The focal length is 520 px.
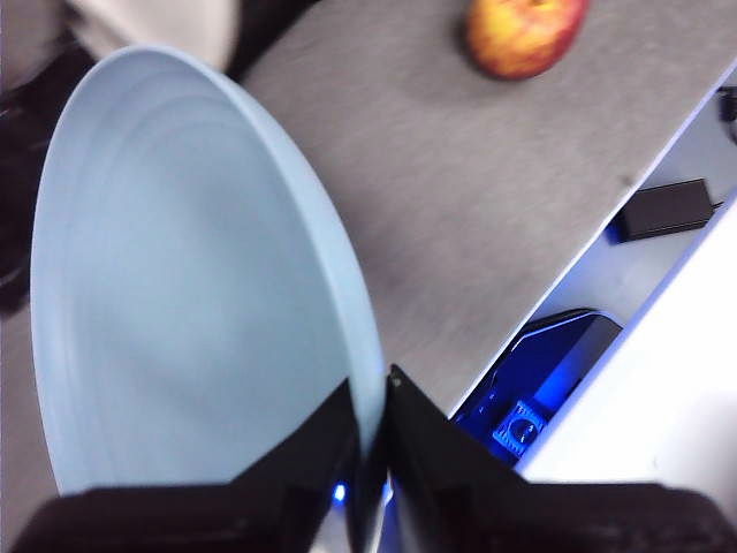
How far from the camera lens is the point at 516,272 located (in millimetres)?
329

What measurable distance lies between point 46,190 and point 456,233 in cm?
22.3

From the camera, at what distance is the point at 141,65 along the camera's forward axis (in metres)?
0.164

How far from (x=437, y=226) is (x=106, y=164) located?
19.9 cm

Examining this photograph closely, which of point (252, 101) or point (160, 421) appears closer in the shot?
point (252, 101)

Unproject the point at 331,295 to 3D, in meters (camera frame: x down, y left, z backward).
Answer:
(0.004, 0.009, -0.104)

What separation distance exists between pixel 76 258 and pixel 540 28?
26.4cm

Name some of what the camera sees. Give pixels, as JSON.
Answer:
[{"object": "black box", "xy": [662, 207]}]

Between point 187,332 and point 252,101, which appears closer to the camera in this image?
point 252,101

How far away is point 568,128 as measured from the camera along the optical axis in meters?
0.346

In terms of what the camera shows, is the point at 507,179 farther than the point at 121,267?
Yes

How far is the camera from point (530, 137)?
347 mm

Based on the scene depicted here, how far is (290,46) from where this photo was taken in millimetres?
382

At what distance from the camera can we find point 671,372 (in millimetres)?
316

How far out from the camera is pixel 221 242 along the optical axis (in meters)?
0.174

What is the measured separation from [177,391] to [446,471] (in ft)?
0.479

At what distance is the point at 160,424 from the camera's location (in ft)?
0.662

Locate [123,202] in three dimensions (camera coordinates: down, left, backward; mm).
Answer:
(-29, 97, -202)
